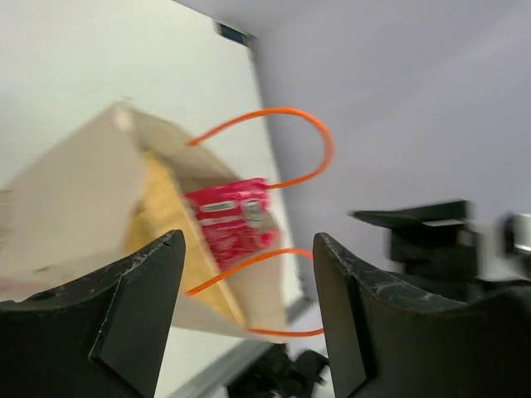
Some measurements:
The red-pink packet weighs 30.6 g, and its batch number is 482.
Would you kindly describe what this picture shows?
Two black gripper fingers are above an open, pale bag with orange handles, which has a red-pink packet and something yellowish inside, on a white surface.

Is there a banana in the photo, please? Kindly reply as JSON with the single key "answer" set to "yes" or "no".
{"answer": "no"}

How far ahead of the fingertips, in the direction they point, is the red-pink packet seen at (x=232, y=220)? [inches] Roughly is fine. Spell it out.
Four inches

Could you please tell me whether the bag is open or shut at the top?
Open at the top

Need to know: does aligning with the red-pink packet seen at (x=232, y=220) require a leftward move of the jaws?
Yes

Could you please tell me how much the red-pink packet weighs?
The red-pink packet weighs 30.6 g.

